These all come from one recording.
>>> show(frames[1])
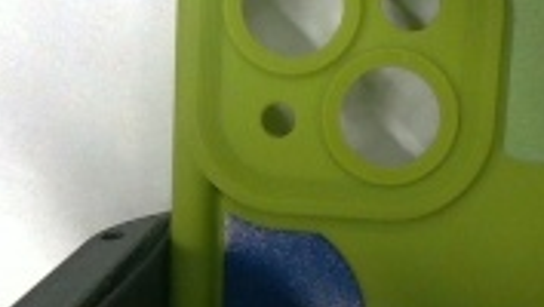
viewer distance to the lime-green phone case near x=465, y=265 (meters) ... 0.08
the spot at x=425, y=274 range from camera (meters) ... 0.08
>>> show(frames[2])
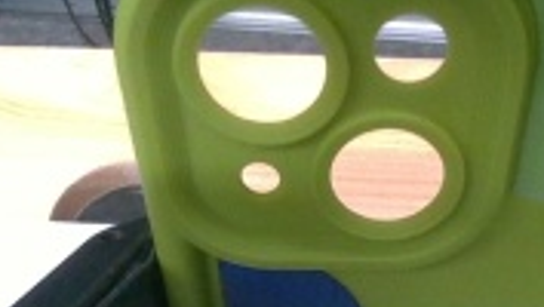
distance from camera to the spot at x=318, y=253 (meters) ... 0.08
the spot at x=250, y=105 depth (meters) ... 0.29
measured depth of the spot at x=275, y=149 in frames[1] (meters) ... 0.08
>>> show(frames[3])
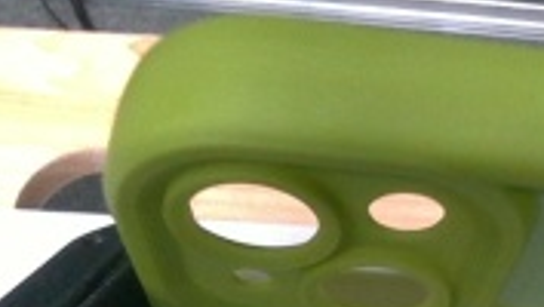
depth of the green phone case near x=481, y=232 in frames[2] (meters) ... 0.07
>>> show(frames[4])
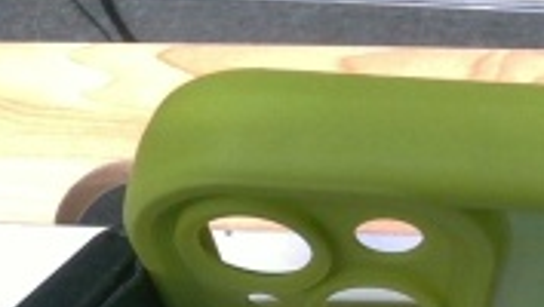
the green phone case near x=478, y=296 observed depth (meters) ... 0.07
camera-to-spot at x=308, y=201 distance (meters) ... 0.06
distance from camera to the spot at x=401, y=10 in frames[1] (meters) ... 0.09
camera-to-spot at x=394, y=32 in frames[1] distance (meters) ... 0.08
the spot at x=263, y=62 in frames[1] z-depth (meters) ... 0.09
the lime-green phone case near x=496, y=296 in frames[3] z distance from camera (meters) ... 0.07
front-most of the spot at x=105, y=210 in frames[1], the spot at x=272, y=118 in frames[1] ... spot at x=272, y=118 in frames[1]
